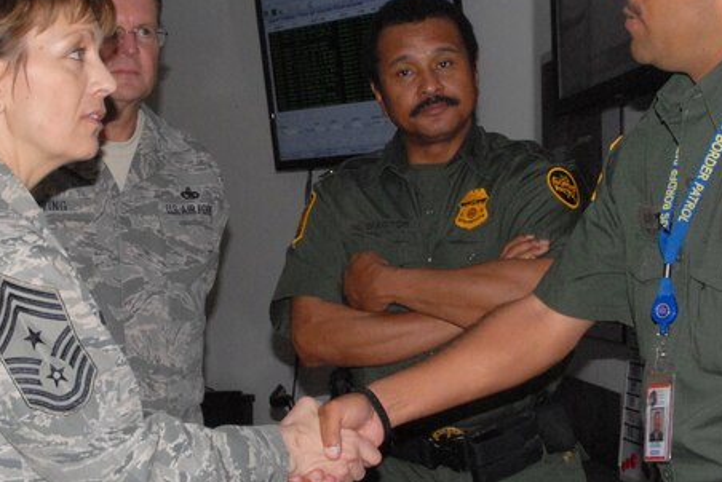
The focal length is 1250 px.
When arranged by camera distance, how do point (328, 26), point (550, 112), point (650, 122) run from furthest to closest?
point (328, 26) → point (550, 112) → point (650, 122)

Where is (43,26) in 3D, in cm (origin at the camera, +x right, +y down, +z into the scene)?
(-39, -26, 155)

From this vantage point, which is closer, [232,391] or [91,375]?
[91,375]

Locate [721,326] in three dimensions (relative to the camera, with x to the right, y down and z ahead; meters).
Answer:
(0.44, 0.10, 1.51)

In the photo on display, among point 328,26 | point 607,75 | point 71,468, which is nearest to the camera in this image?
point 71,468

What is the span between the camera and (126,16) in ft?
8.72

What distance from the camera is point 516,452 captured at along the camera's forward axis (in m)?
2.33

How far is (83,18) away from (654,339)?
834mm

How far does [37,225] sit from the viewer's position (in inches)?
56.8

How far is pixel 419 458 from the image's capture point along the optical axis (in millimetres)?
2401

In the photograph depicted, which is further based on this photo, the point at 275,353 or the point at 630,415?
the point at 275,353

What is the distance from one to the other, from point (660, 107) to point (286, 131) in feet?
14.5

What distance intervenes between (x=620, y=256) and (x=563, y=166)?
0.82 m

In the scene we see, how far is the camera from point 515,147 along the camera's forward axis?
102 inches

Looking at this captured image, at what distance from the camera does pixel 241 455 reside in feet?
5.07

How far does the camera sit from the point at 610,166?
5.97ft

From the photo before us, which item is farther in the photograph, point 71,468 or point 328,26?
point 328,26

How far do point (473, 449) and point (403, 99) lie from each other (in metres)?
0.74

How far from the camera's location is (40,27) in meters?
1.55

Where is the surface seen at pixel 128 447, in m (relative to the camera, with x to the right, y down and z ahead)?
(-0.26, 0.23, 1.41)

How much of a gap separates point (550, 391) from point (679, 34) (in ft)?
3.22

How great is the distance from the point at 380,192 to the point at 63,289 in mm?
1306

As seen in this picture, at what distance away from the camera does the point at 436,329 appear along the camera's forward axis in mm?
2375
